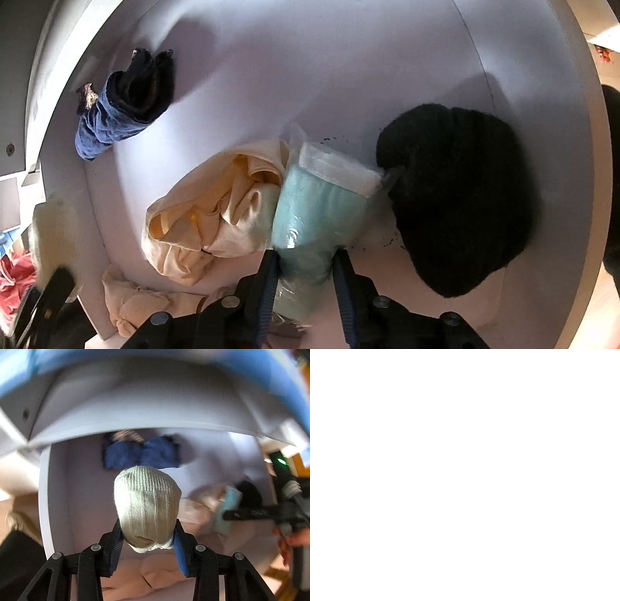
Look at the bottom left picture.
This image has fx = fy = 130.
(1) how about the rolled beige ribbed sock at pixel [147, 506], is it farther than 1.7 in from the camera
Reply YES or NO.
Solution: YES
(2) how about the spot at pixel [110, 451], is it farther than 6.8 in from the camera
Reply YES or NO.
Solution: YES
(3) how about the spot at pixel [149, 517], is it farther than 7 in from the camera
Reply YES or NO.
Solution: NO
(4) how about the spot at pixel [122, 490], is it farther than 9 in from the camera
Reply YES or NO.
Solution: NO
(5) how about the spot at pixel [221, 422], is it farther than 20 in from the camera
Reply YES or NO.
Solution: NO
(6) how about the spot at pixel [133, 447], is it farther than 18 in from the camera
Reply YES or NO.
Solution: NO
